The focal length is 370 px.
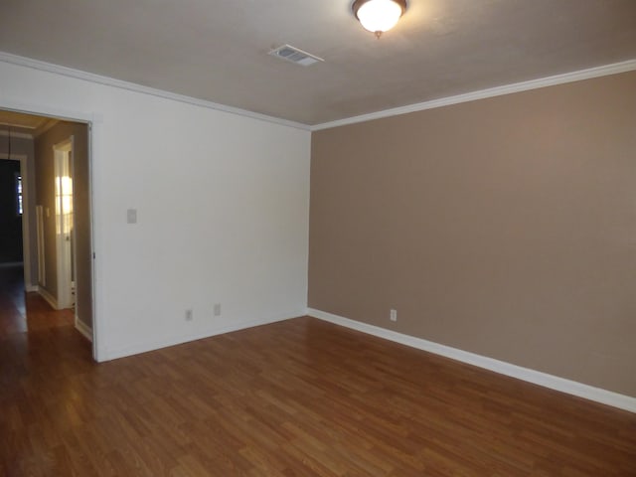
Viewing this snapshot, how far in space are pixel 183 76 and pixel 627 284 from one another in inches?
155

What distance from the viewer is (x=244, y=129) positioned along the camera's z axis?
437 centimetres

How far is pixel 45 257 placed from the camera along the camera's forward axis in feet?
18.8

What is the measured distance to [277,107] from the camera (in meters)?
4.12

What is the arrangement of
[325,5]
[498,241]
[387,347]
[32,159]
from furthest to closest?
[32,159]
[387,347]
[498,241]
[325,5]

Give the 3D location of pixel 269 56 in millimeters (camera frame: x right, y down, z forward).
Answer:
(-353, -1337, 2695)

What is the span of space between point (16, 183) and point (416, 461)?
10.5 m

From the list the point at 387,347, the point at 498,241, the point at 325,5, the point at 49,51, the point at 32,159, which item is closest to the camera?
the point at 325,5

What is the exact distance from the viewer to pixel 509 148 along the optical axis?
131 inches

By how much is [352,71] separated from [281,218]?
2.30 meters

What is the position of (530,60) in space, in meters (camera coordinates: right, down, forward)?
(1.55, -1.30, 2.69)

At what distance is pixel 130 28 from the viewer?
2326 mm

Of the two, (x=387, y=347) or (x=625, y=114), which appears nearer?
(x=625, y=114)

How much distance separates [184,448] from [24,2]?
2.72 metres

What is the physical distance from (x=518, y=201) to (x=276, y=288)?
9.81 feet

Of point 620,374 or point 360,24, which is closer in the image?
point 360,24

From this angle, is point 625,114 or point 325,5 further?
point 625,114

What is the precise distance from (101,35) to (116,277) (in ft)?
6.79

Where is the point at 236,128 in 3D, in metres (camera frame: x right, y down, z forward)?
(-0.95, -1.28, 4.28)

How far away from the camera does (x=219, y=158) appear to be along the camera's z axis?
4152 millimetres

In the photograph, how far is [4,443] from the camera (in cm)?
221

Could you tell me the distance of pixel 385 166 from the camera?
4.25 m

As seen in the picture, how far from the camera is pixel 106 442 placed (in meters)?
2.26
